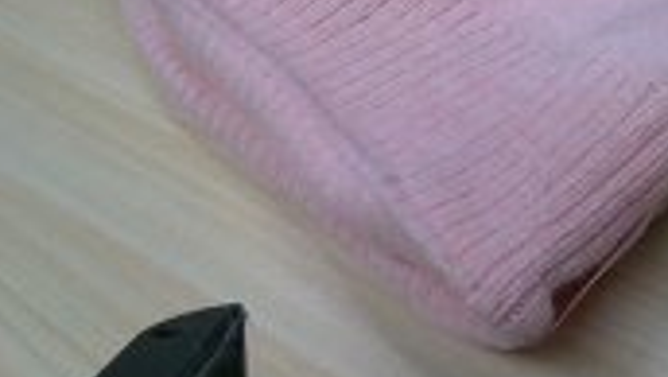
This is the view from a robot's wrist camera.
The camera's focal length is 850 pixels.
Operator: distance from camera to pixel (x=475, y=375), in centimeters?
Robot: approximately 14.1 centimeters
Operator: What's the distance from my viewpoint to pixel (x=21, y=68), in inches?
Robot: approximately 9.5 inches
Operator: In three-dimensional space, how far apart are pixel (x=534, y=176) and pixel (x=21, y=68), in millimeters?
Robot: approximately 161 millimeters
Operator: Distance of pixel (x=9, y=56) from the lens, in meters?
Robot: approximately 0.247 meters
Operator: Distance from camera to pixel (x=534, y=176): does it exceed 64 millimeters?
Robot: yep
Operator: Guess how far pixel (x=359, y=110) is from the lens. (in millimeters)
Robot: approximately 160 millimeters
